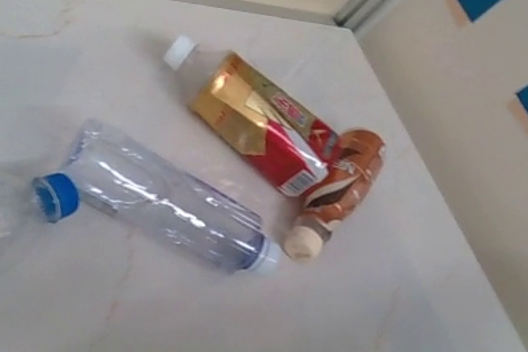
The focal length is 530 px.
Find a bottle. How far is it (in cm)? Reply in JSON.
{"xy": [128, 182], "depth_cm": 36.9}
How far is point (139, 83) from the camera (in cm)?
48.0
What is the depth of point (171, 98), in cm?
49.4
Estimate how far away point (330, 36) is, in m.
0.726
